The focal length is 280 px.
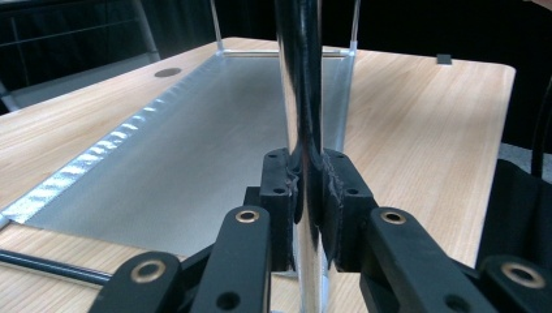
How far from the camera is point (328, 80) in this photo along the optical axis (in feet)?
1.426

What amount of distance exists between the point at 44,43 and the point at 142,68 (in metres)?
1.356

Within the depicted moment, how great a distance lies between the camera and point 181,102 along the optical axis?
0.412 m

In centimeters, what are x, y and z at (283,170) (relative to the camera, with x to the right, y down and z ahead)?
(0.2, 0.4, 9.1)

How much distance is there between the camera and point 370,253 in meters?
0.073

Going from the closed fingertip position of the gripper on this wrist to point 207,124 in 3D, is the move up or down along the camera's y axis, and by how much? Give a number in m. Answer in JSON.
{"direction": "up", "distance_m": 0.047}

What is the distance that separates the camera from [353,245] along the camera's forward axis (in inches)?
3.12

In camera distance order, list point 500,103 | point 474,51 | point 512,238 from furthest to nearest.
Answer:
point 474,51, point 500,103, point 512,238

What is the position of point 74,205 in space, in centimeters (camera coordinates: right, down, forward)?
(-17.8, 4.3, 24.7)

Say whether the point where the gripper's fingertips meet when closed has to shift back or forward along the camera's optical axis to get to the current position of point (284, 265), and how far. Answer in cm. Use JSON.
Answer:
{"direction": "back", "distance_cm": 3.3}

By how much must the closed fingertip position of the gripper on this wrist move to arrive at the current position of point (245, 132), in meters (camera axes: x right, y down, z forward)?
(-0.045, -0.036, 0.212)

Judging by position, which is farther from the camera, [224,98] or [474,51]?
[474,51]

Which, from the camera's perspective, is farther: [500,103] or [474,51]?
[474,51]

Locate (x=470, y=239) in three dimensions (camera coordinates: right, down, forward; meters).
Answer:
(0.129, 0.055, 0.186)

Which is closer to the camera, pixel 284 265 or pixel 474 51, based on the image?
pixel 284 265

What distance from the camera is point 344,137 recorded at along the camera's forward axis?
0.299m

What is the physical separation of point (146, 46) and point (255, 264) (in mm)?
1937

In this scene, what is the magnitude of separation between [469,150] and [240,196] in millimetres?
217

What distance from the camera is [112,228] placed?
22.2 cm

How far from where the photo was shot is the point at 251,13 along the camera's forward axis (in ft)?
4.607

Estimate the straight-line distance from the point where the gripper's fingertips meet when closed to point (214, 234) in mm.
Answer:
121

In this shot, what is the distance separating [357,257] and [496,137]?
28.0cm

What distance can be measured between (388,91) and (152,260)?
0.384 meters

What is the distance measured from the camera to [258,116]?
0.355 metres

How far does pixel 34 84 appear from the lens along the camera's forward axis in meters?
1.446

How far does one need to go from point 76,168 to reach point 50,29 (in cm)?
165.5

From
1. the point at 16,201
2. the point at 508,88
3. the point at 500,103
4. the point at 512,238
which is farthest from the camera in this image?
the point at 508,88
